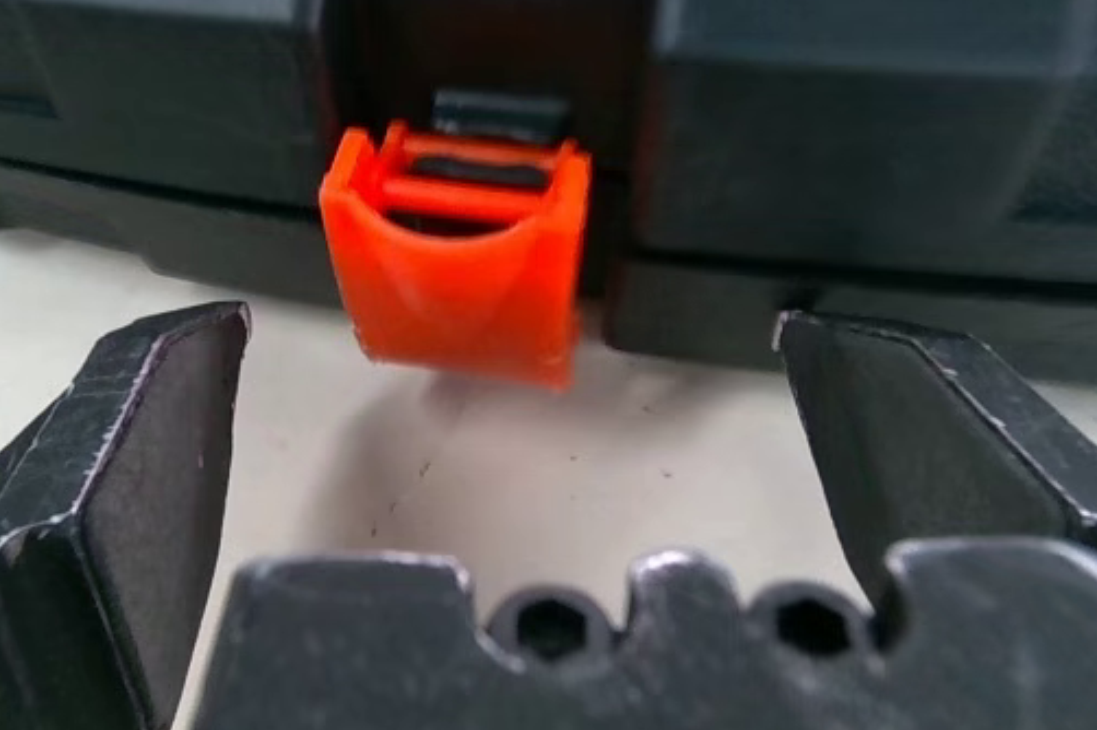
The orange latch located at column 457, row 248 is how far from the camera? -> 0.086 m.
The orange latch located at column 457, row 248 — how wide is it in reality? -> 0.026 m.
